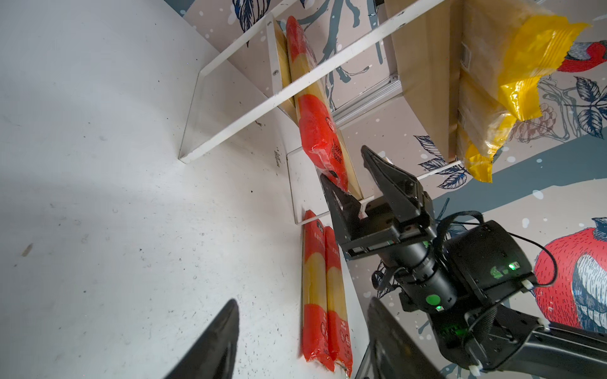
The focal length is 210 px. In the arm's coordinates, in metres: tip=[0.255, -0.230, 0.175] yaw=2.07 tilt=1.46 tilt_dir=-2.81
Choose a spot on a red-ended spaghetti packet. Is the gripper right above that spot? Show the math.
Red-ended spaghetti packet: at (315, 131)
Going straight down, the gripper lands at: (100, 371)
Error right in the image ≈ 0.003 m
Error up in the image ≈ 0.154 m
Image right, in the arm's axes = (cos(yaw), sin(yaw)) = (cos(2.07), sin(2.07)) = (-0.479, 0.878)
Image up, in the arm's axes = (-sin(yaw), cos(yaw)) = (-0.878, -0.479)
Move = error right × image right + error up × image up = 0.003 × (-0.479, 0.878) + 0.154 × (-0.878, -0.479) = (-0.137, -0.071) m
New position = tip + move = (0.255, -0.230) + (-0.137, -0.071) = (0.118, -0.301) m
Distance to move = √((-0.137)² + (-0.071)²) = 0.154 m
Lined up (within 0.02 m)? 0.154 ≥ 0.02, so no
